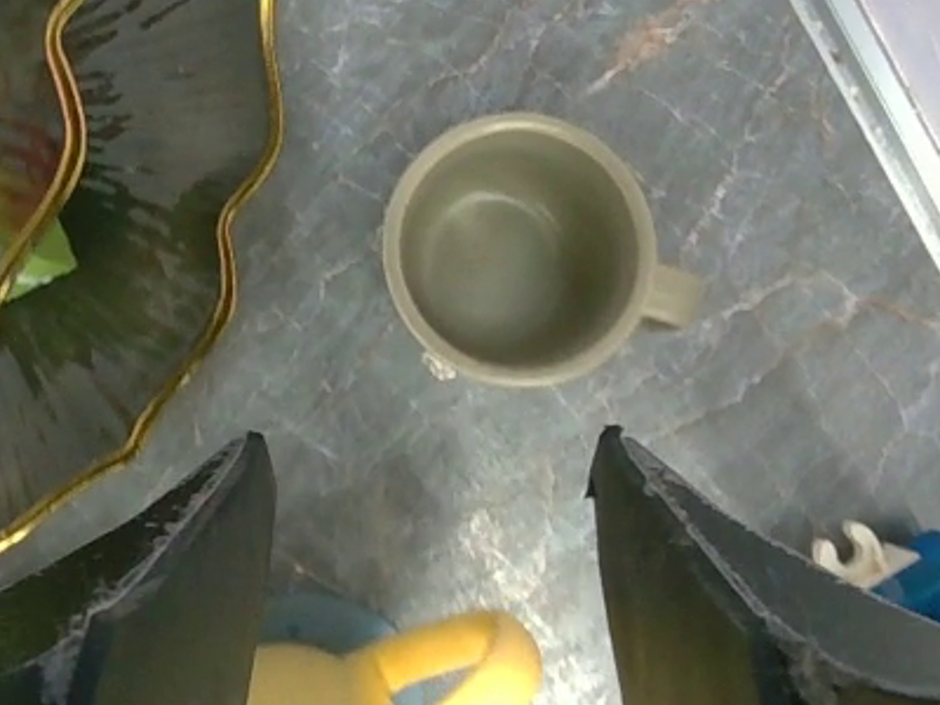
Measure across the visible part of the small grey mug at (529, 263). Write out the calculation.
Actual span ≈ 6.7 cm
Edge pixels: (442, 134), (597, 364)
Span in the image = sqrt((597 - 442)^2 + (364 - 134)^2) = 277 px
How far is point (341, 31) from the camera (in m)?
0.295
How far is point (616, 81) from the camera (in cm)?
30.3
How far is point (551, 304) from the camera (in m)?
0.290
